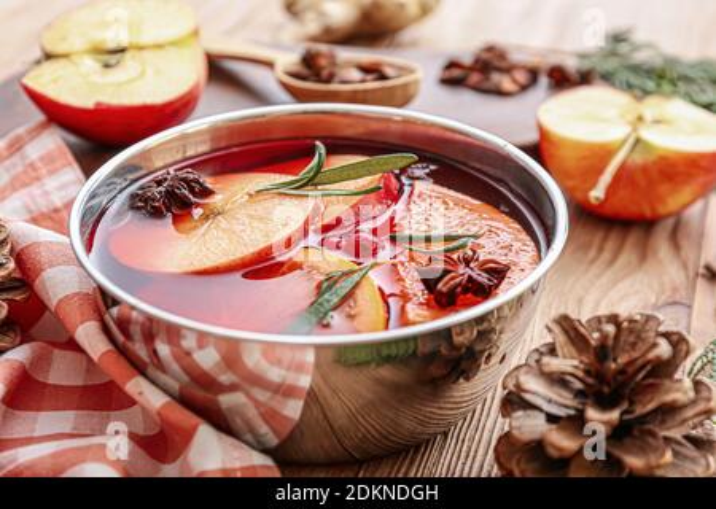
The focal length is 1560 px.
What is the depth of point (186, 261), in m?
0.545
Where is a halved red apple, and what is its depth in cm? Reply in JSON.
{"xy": [120, 91], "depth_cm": 70.5}
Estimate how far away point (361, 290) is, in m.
0.529
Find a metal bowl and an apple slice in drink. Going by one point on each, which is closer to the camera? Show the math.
Metal bowl: at (333, 376), depth ≈ 50.5 cm
Apple slice in drink: at (220, 229), depth ≈ 55.9 cm
Comparison: 50.5 < 55.9
Closer to the camera: metal bowl
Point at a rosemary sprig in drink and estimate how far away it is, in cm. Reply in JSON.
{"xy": [339, 174], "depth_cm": 58.8}
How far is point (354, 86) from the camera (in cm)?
73.0
